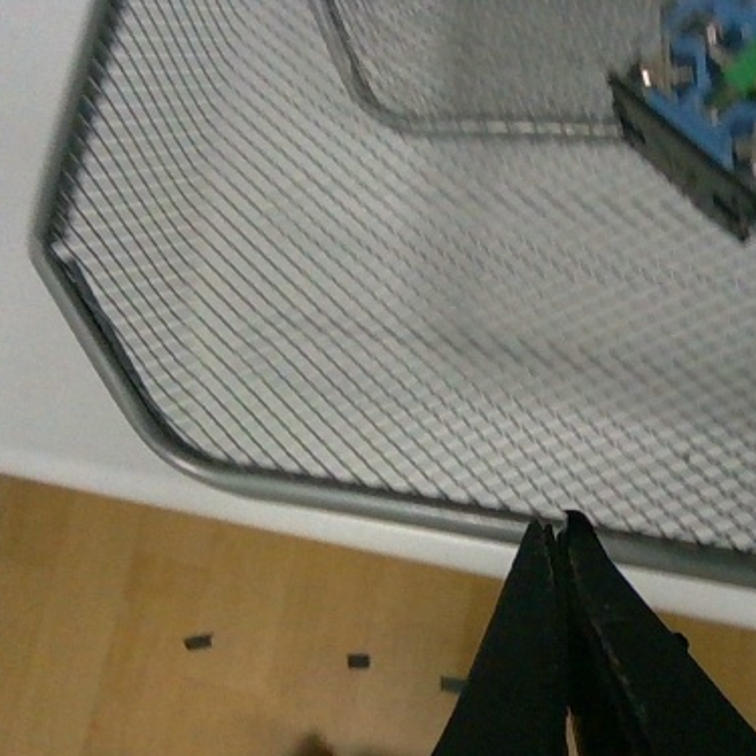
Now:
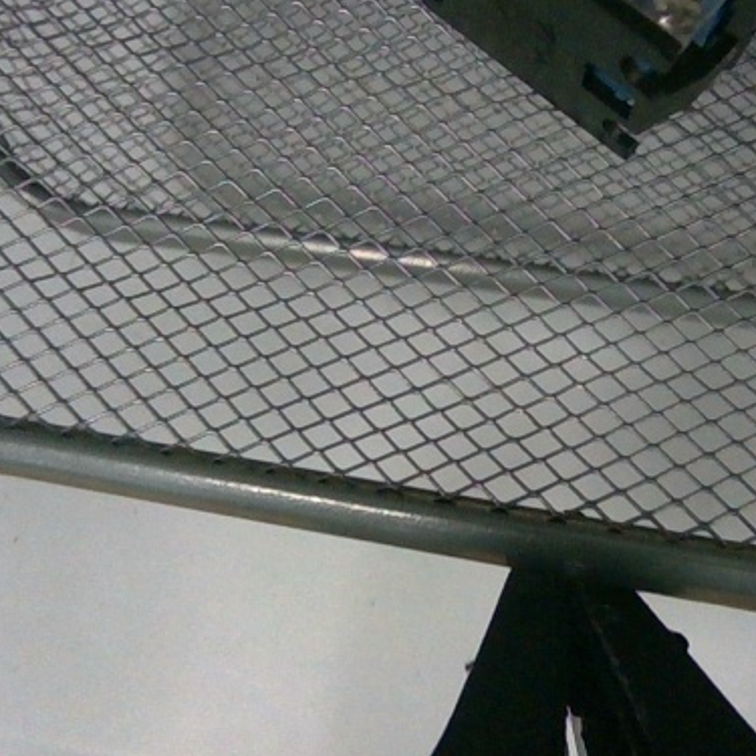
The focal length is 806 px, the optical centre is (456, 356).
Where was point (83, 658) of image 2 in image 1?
[398, 454]
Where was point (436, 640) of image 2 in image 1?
[669, 432]
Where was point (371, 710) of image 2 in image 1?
[619, 487]
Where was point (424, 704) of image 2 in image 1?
[661, 481]
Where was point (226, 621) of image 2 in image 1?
[504, 424]
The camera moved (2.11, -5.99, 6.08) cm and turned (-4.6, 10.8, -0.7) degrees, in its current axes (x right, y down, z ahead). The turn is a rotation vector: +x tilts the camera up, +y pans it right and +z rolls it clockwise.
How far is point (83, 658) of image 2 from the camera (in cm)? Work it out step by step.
In image 1: (398, 454)
Lens distortion: small
Corrected for the turn = (398, 454) rotated by (4.6, -10.8, 0.7) degrees = (241, 389)
Shift in y = 389 - 658 = -269 px
Pixels from centre = 389 - 356 = 33 px
Depth = (focal length * move down - pixels from centre * move ahead) / shift = (806 * (-5.99) - 33 * 6.08) / (-269) = (-4827.94 - 200.64) / (-269) = -5028.58 / (-269) = 18.7 cm
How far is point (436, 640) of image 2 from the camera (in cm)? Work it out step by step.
In image 1: (669, 432)
Lens distortion: small
Corrected for the turn = (669, 432) rotated by (4.6, -10.8, 0.7) degrees = (511, 367)
Shift in y = 367 - 640 = -273 px
Pixels from centre = 367 - 356 = 11 px
Depth = (focal length * move down - pixels from centre * move ahead) / shift = (806 * (-5.99) - 11 * 6.08) / (-273) = (-4827.94 - 66.88) / (-273) = -4894.82 / (-273) = 17.9 cm
